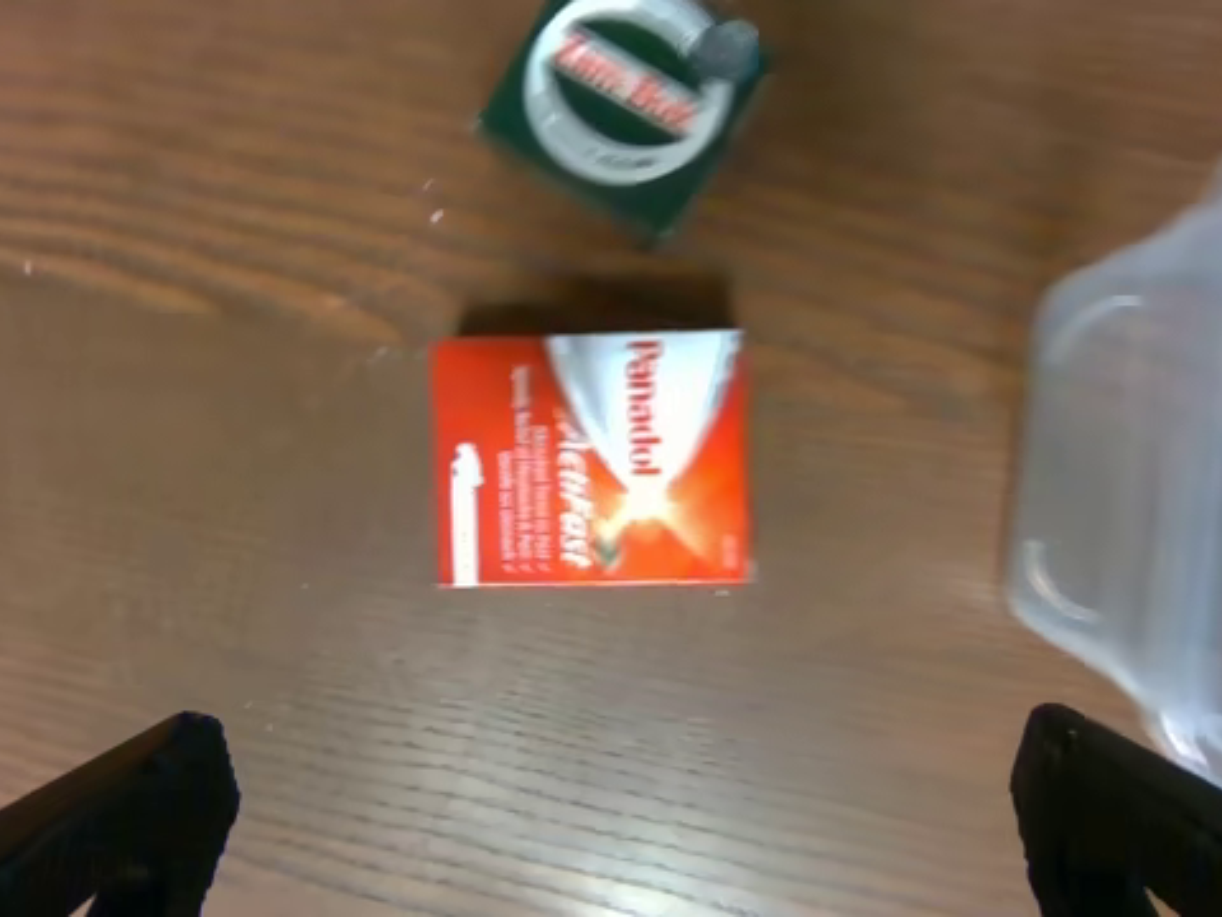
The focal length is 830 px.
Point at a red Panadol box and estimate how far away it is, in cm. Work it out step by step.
Location: (591, 472)
Edges: (436, 464), (744, 456)
Apparent size = sqrt((744 - 436)**2 + (464 - 456)**2) = 308 px
Real size ~ 8.5 cm
Distance from the camera = focal length * real size / apparent size = 830 * 8.5 / 308 = 22.9 cm
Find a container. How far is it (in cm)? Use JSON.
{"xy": [1197, 334], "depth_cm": 25.0}
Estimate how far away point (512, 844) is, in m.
0.262
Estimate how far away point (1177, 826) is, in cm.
6.8
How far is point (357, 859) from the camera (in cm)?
26.4
